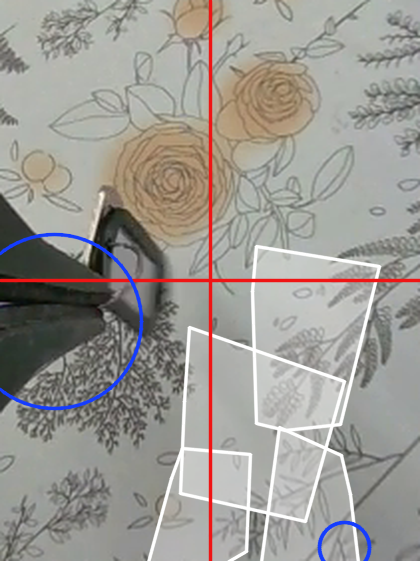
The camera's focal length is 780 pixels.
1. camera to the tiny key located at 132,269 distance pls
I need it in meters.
0.239 meters.
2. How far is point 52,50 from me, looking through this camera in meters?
0.258 meters.
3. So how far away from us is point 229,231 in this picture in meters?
0.244 meters.
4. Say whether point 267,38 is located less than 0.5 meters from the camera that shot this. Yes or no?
Yes.
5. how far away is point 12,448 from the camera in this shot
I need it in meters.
0.234 meters.
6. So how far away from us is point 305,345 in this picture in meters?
0.236 meters.
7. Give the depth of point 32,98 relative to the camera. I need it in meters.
0.255 meters.
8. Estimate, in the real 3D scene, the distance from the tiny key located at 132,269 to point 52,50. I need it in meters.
0.080 meters.
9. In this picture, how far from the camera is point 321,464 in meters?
0.230 meters.
